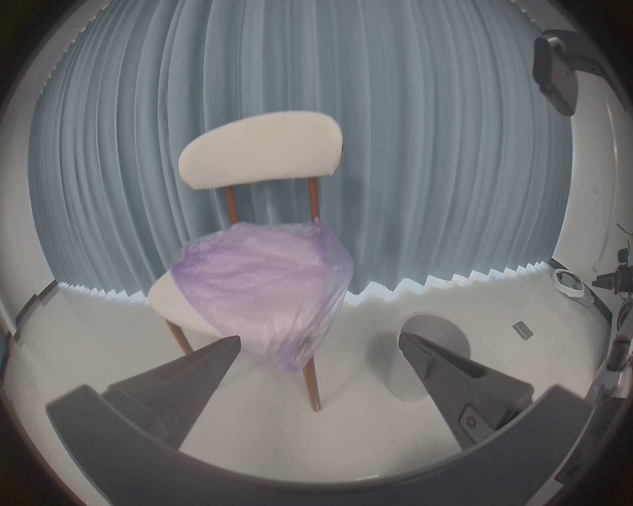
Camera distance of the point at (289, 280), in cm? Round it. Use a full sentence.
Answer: Relative to the camera, the point at (289, 280) sits at a depth of 31 cm.
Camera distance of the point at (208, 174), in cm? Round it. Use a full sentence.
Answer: Relative to the camera, the point at (208, 174) sits at a depth of 42 cm.
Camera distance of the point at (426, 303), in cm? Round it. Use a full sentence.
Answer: Relative to the camera, the point at (426, 303) sits at a depth of 78 cm.
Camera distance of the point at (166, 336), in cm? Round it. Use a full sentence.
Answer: Relative to the camera, the point at (166, 336) sits at a depth of 61 cm.
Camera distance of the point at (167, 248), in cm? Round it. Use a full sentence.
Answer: Relative to the camera, the point at (167, 248) sits at a depth of 71 cm.
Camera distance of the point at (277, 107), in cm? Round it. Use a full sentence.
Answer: Relative to the camera, the point at (277, 107) sits at a depth of 47 cm.
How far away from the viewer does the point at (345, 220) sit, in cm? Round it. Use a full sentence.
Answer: The point at (345, 220) appears at a camera distance of 72 cm.
